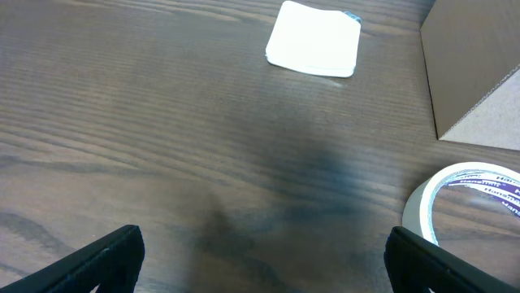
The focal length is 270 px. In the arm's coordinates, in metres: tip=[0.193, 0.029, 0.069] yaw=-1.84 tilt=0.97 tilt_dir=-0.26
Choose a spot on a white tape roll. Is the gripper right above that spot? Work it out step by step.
White tape roll: pixel (486, 177)
Spot straight below the gripper: (261, 264)
Offset right in the picture: about 0.147 m
Offset up in the picture: about 0.051 m
Picture right, in the arm's axes = (cos(yaw), sin(yaw)) = (cos(-1.84), sin(-1.84)) = (-0.266, -0.964)
Picture up, in the arm's axes = (-sin(yaw), cos(yaw)) = (0.964, -0.266)
Move = offset right * picture right + offset up * picture up = 0.147 * (-0.266, -0.964) + 0.051 * (0.964, -0.266) = (0.010, -0.155) m
Target = tip + move = (0.193, 0.029) + (0.010, -0.155) = (0.203, -0.126) m
Length of the move = sqrt(0.010^2 + (-0.155)^2) = 0.155 m
Lined up (within 0.02 m)? 0.155 >= 0.02, so no
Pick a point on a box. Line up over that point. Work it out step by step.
Box: pixel (470, 29)
Spot straight below the gripper: (261, 264)
Offset right in the picture: about 0.142 m
Offset up in the picture: about 0.141 m
Picture right, in the arm's axes = (cos(yaw), sin(yaw)) = (cos(-1.84), sin(-1.84)) = (-0.266, -0.964)
Picture up, in the arm's axes = (-sin(yaw), cos(yaw)) = (0.964, -0.266)
Move = offset right * picture right + offset up * picture up = 0.142 * (-0.266, -0.964) + 0.141 * (0.964, -0.266) = (0.098, -0.174) m
Target = tip + move = (0.193, 0.029) + (0.098, -0.174) = (0.291, -0.145) m
Length of the move = sqrt(0.098^2 + (-0.174)^2) = 0.200 m
Lined up to begin with (within 0.02 m)? 0.200 >= 0.02, so no
